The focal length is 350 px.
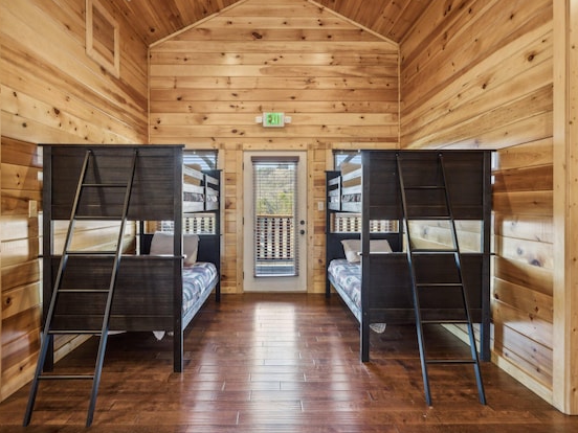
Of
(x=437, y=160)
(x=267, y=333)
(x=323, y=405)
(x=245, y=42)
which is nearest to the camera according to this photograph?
(x=323, y=405)

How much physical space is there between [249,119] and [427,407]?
13.0ft

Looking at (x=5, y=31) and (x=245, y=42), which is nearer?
(x=5, y=31)

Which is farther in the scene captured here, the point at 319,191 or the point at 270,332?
the point at 319,191

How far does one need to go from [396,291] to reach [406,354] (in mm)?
579

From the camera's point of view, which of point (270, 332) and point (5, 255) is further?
point (270, 332)

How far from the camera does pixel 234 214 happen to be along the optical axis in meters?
4.96

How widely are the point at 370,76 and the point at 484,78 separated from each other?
2.19 m

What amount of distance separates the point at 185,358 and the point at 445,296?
2.14 m

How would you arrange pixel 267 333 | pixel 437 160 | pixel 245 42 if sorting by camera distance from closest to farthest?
pixel 437 160, pixel 267 333, pixel 245 42

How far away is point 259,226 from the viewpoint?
5028 millimetres

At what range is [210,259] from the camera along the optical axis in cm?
456

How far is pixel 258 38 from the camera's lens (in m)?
4.86

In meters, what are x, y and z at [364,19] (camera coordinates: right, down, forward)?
(1.02, -2.65, 4.75)

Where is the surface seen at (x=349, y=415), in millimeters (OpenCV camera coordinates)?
(352, 1174, 2087)

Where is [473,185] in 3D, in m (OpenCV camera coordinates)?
(1.45, -0.24, 2.81)

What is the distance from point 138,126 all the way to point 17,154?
231 cm

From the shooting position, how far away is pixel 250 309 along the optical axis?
13.8 ft

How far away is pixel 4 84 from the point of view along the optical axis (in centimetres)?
218

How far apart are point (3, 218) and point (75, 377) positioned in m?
1.11

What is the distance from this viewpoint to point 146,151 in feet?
8.41

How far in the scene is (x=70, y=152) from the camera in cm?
252

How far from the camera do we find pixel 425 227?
157 inches
